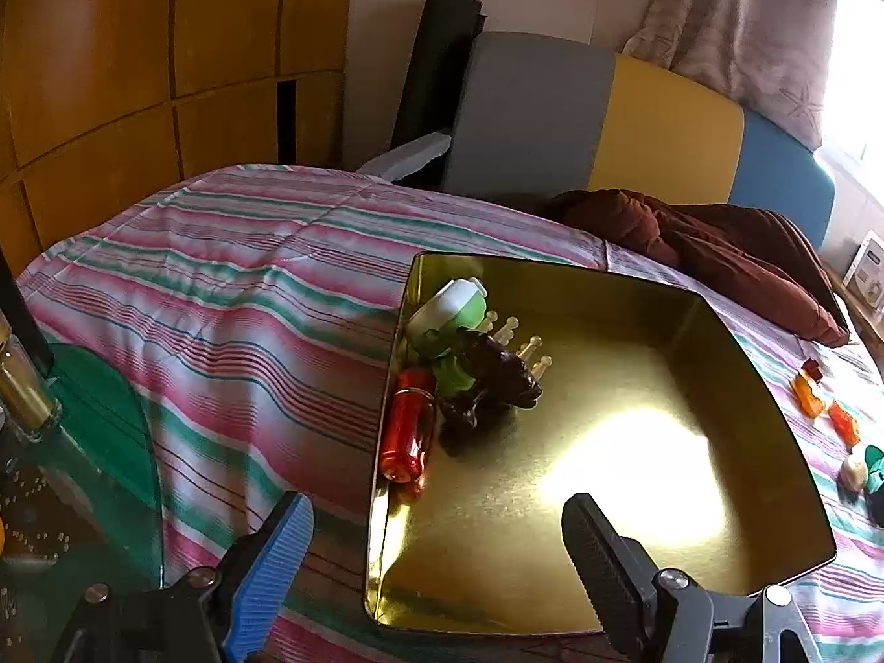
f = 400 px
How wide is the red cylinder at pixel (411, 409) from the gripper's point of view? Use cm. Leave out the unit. 2.7
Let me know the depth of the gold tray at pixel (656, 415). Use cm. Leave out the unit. 27.4
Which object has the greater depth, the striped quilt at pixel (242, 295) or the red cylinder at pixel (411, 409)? striped quilt
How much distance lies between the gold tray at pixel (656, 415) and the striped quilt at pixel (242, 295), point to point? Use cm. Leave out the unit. 36.2
